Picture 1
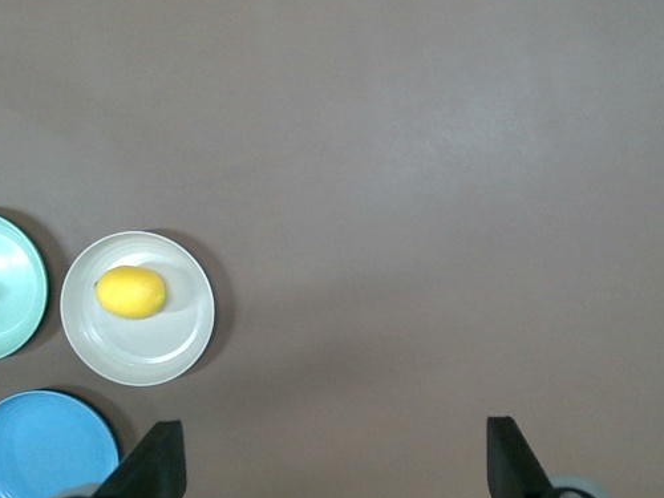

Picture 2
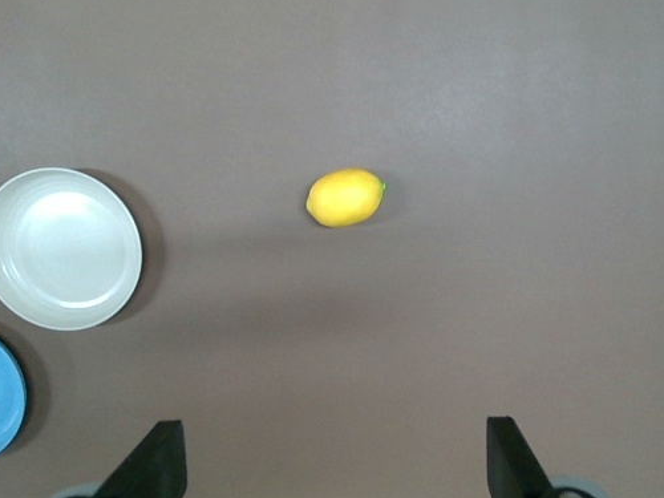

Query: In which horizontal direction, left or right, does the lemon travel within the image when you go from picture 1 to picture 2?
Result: right
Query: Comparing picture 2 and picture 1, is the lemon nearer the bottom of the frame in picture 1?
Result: yes
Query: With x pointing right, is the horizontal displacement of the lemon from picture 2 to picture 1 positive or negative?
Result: negative
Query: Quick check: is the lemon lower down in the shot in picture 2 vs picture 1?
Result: no
